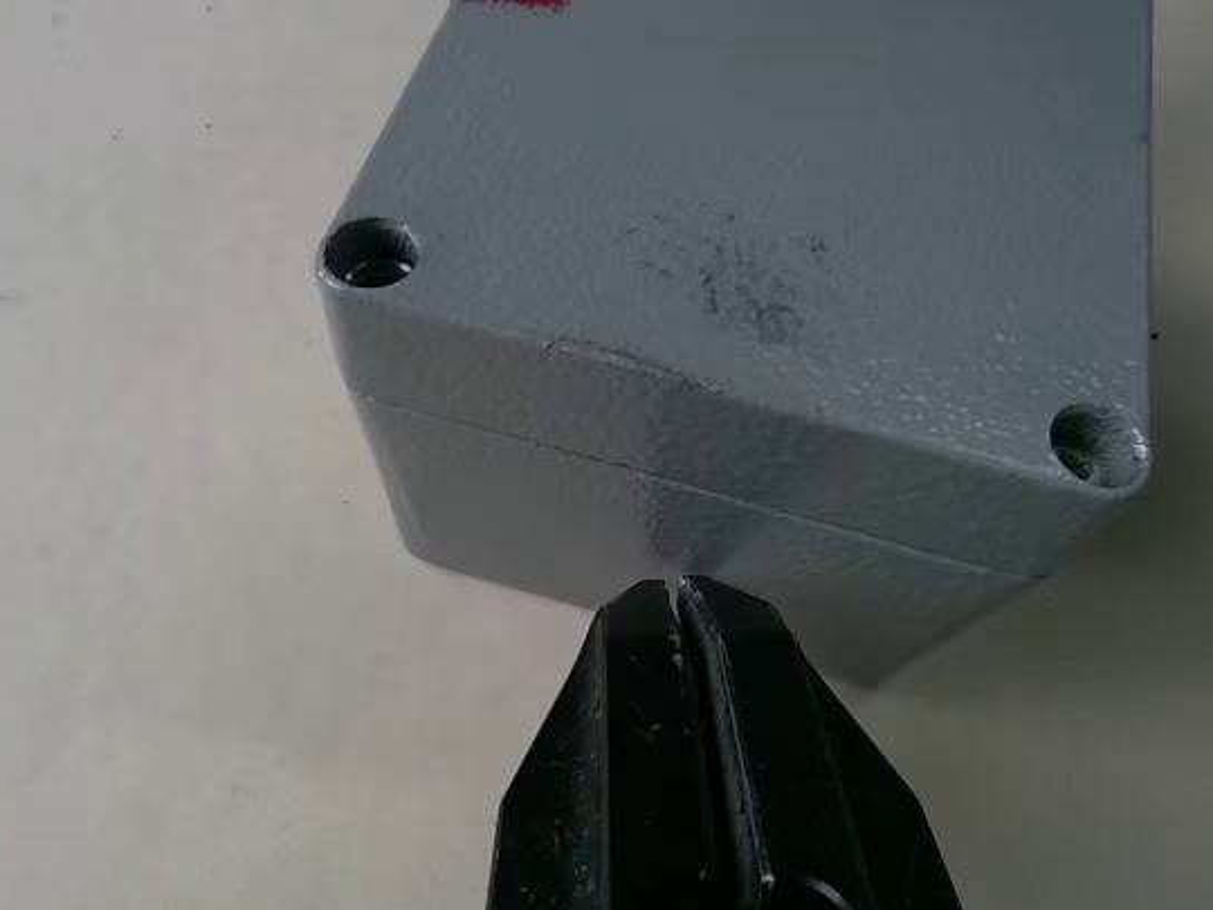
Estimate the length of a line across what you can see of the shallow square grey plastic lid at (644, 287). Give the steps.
Physical span ~ 7.4 cm
Endpoints: (324, 287), (1146, 287)
Apparent span = 1146 - 324 = 822 px
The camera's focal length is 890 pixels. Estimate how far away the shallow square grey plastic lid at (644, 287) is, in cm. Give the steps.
Distance = focal length * physical span / apparent span = 890 * 7.4 / 822 = 8.0 cm
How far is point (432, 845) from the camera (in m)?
0.110
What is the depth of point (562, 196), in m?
0.080
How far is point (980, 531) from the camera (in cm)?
7.9
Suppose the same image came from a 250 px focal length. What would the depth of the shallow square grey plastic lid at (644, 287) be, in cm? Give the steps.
Distance = focal length * physical span / apparent span = 250 * 7.4 / 822 = 2.3 cm
